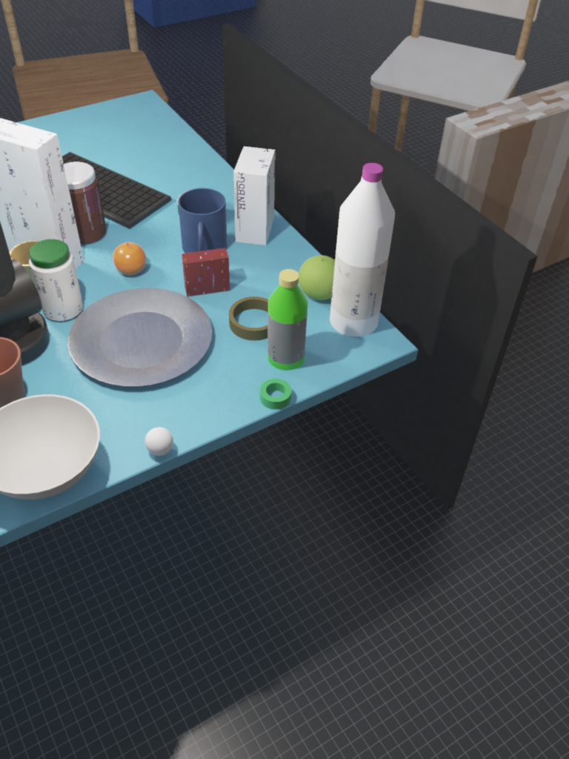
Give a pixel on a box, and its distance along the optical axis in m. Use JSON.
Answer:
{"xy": [254, 195], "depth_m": 1.435}

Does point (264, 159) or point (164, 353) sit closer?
point (164, 353)

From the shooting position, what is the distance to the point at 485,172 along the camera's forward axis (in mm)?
2046

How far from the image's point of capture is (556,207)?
2.348 meters

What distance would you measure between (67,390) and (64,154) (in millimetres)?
723

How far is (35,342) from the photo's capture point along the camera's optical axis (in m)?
1.263

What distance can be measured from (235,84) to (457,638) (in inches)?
58.88

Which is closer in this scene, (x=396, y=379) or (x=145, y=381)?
(x=145, y=381)

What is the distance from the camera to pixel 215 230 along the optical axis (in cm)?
144.0

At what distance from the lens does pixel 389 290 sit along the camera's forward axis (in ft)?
5.692

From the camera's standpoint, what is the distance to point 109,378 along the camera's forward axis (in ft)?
4.056

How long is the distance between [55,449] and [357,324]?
54.6 centimetres

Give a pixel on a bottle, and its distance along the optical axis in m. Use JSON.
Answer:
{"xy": [361, 256], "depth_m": 1.211}

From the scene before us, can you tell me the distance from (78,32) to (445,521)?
3157 millimetres

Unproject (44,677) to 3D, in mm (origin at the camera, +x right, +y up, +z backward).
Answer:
(-500, -622, -1569)

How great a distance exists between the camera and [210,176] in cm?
168.4

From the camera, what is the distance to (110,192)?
5.256ft

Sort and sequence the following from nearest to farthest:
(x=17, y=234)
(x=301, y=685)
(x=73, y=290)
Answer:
(x=73, y=290), (x=17, y=234), (x=301, y=685)

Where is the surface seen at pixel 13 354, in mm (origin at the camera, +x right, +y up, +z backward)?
(-430, 39, -1195)
